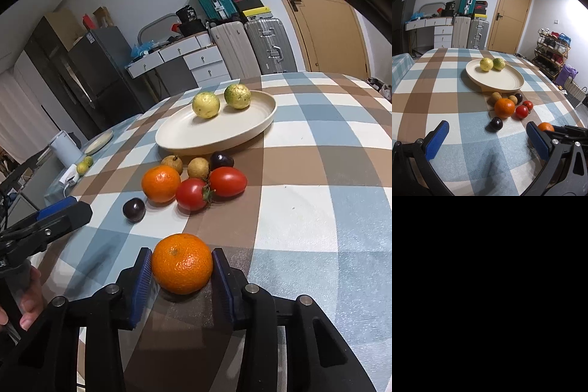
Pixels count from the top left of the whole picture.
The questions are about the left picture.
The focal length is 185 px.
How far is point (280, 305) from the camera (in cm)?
6.8
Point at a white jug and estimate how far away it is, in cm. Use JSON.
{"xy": [65, 148], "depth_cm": 98.7}
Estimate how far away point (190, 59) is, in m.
1.453
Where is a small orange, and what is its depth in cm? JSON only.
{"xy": [182, 263], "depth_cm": 10.9}
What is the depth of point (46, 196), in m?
0.956
